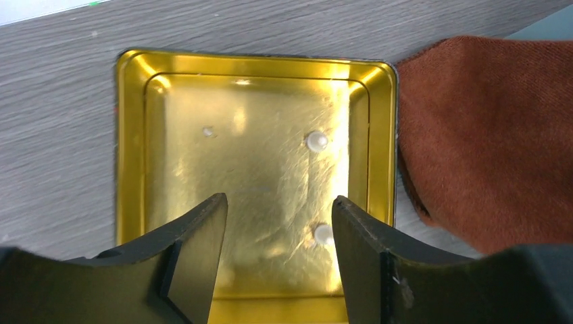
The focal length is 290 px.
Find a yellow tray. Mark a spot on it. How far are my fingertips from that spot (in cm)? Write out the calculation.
Where the fingertips would meet: pixel (276, 201), depth ≈ 14.9 cm
Yellow tray: pixel (230, 119), depth ≈ 22.1 cm
Ahead = object depth − fingertip depth = 22.1 − 14.9 = 7.2 cm
Right of the fingertips ≈ -3.7 cm
Down from the fingertips ≈ -5.3 cm
Distance = √(ahead² + right² + down²) = √(7.2² + (-3.7)² + (-5.3)²) = 9.7 cm
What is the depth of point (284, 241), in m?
0.225
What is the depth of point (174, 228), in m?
0.097
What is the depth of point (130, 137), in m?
0.188
